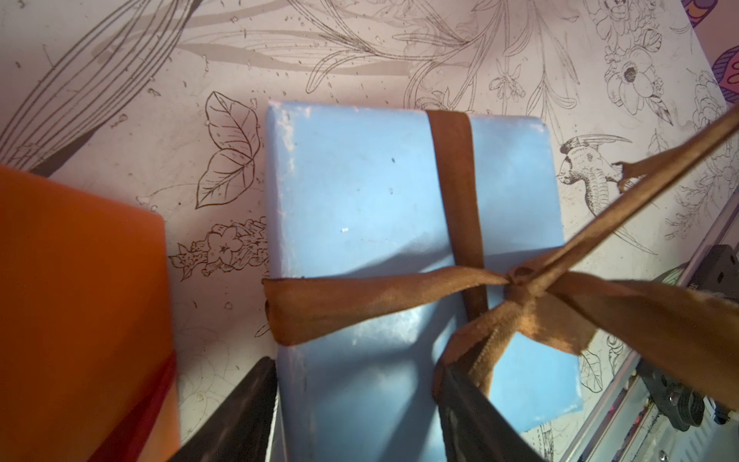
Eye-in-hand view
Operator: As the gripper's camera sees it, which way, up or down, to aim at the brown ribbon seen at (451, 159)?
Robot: up
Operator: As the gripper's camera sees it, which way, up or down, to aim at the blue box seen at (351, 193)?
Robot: up
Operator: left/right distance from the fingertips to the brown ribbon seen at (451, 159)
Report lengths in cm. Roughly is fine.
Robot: 4 right
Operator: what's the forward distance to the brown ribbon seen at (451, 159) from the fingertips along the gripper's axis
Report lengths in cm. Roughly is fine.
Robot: 4
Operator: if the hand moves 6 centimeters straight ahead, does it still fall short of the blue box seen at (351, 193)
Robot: No
